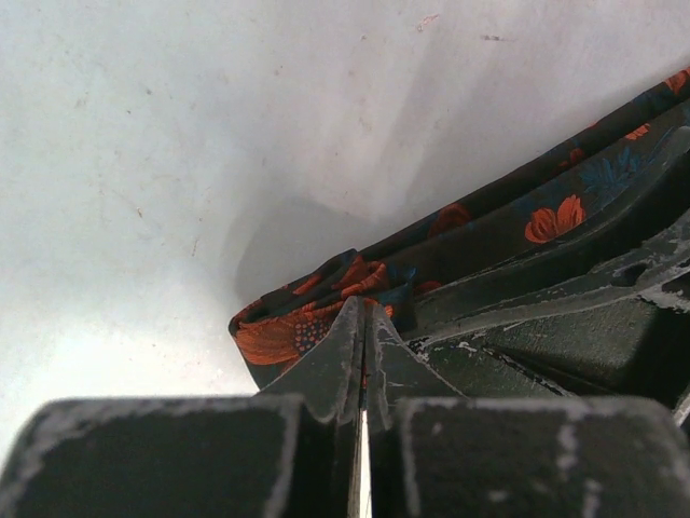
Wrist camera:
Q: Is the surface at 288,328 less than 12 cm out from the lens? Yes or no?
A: No
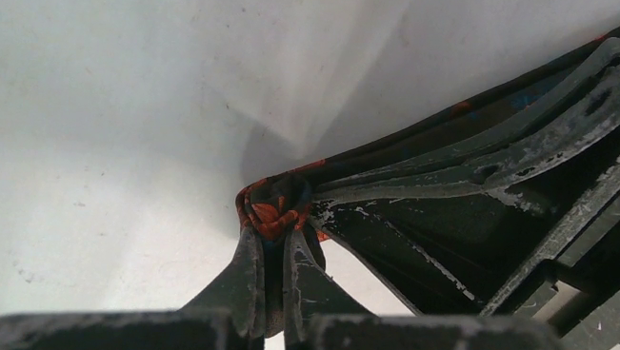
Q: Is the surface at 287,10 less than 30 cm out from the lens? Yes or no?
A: Yes
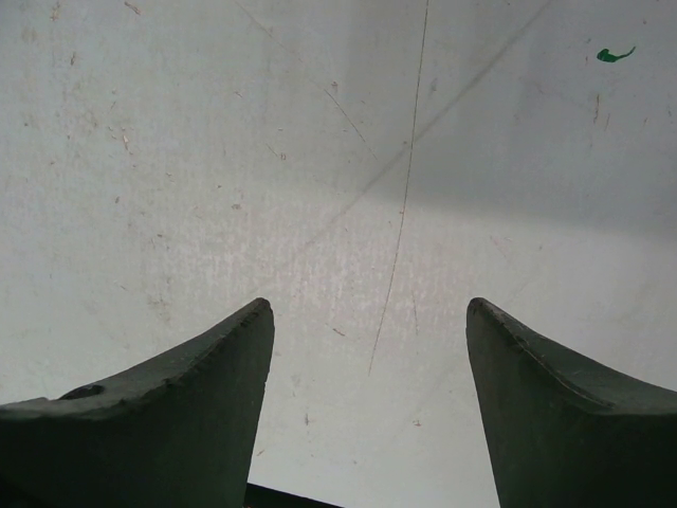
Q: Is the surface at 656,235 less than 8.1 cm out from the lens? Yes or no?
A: No
